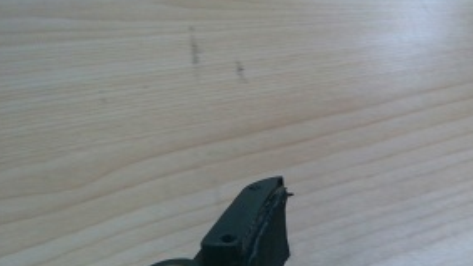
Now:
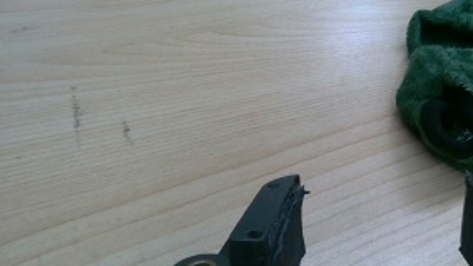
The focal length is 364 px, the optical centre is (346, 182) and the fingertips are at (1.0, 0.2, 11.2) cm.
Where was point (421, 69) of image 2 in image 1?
out of view
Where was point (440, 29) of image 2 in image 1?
out of view
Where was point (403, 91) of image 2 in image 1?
out of view
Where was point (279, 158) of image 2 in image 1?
[389, 107]
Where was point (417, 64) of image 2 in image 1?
out of view
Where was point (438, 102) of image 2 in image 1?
out of view
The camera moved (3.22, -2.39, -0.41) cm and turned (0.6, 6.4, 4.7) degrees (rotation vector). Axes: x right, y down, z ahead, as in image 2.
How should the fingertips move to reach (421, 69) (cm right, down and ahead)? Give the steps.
Same point in image 1: out of view, so can't triangulate
Estimated depth ≈ 21.3 cm
Right of the camera = (x - centre x) · depth / focal length = (421 - 346) · 21.3 / 364 = 4.4 cm
Down from the camera = (y - centre y) · depth / focal length = (69 - 182) · 21.3 / 364 = -6.6 cm
Offset = (right, down, depth) - fingertips = (4.4, -6.6, 21.3) - (1.0, 0.2, 11.2) = (3.4, -6.8, 10.1) cm
Between the fingers? no
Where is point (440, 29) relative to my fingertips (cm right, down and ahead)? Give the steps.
Same point in image 1: out of view, so can't triangulate
Estimated depth ≈ 24.4 cm
Right of the camera = (x - centre x) · depth / focal length = (440 - 346) · 24.4 / 364 = 6.3 cm
Down from the camera = (y - centre y) · depth / focal length = (29 - 182) · 24.4 / 364 = -10.3 cm
Offset = (right, down, depth) - fingertips = (6.3, -10.3, 24.4) - (1.0, 0.2, 11.2) = (5.3, -10.5, 13.2) cm
Between the fingers? no
